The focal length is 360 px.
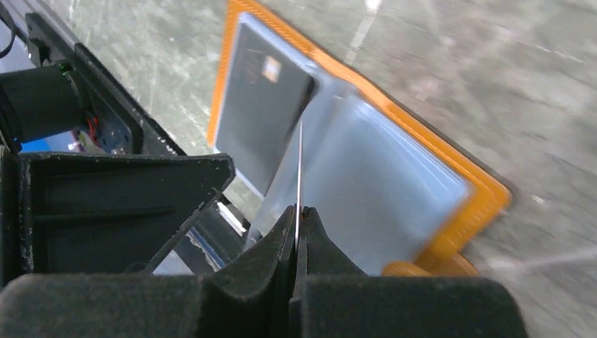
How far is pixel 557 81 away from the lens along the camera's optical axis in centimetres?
10.7

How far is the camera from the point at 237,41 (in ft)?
0.639

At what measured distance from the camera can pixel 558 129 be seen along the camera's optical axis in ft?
0.367

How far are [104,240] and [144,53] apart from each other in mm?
174

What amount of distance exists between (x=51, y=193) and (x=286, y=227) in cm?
9.2

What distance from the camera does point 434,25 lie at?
126 mm

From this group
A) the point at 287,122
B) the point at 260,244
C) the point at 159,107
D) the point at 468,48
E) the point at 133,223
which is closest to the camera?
the point at 260,244

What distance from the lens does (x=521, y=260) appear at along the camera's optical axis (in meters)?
0.136

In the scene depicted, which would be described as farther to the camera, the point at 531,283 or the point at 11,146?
the point at 11,146

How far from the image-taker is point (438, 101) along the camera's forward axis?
0.135m

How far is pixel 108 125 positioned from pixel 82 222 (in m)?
0.228

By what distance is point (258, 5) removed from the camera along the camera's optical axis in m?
0.176

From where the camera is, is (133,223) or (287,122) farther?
(287,122)

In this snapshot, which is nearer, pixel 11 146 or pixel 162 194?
pixel 162 194

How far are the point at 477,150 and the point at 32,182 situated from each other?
6.33 inches

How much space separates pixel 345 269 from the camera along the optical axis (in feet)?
0.269

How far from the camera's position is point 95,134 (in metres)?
0.366

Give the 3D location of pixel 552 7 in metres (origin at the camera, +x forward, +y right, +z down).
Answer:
(0.102, 0.075, -0.048)

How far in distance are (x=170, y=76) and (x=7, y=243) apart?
16.8 cm

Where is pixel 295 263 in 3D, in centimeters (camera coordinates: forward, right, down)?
(8.6, -0.1, 2.3)

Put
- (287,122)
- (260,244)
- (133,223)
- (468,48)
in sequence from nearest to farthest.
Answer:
(260,244) → (468,48) → (133,223) → (287,122)

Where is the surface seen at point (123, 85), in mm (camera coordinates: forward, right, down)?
(314, -151, -72)

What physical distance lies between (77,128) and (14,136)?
0.050 metres
